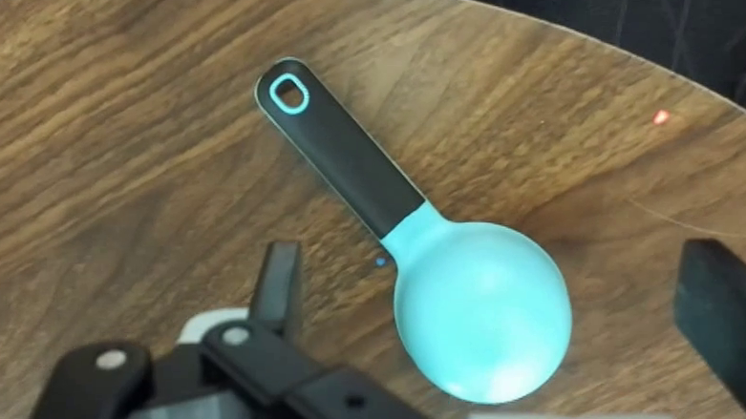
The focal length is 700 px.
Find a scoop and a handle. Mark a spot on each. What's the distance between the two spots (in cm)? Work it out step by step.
Scoop: pixel (481, 295), depth ≈ 22.7 cm
Handle: pixel (367, 178), depth ≈ 25.2 cm
Difference in the image plane ≈ 5.3 cm
Depth difference = 25.2 − 22.7 = 2.5 cm
Total distance = √(difference in the image plane² + depth difference²) = √(5.3² + 2.5²) = 5.9 cm
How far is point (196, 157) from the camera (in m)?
0.267
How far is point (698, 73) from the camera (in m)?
1.259
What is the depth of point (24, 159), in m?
0.272
